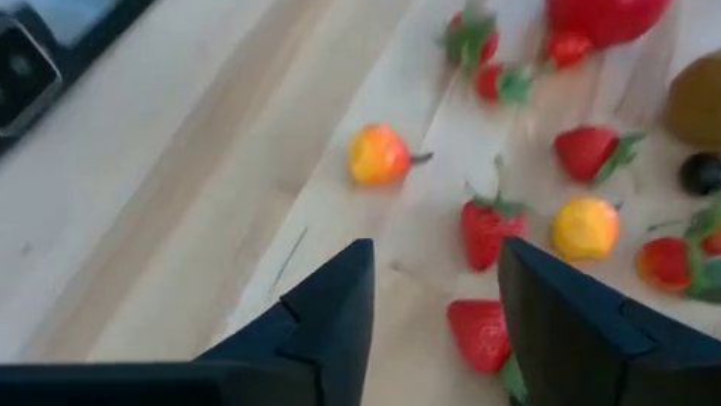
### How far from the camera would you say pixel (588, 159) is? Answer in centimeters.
Maybe 24.3 centimeters.

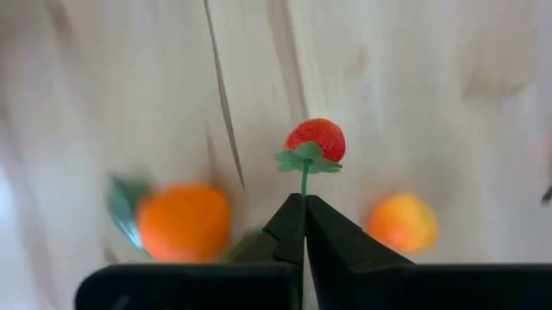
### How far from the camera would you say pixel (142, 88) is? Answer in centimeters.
Maybe 15.4 centimeters.

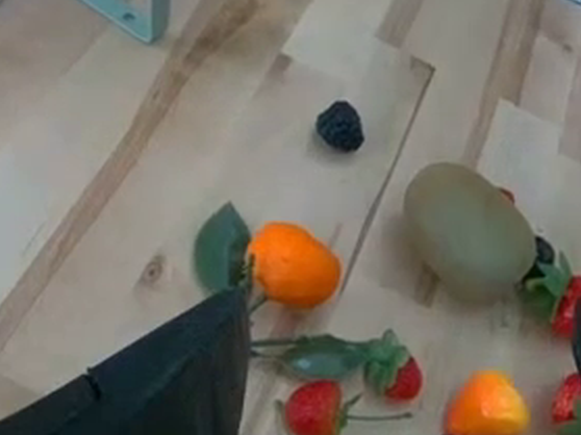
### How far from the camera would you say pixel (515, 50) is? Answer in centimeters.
Maybe 43.0 centimeters.

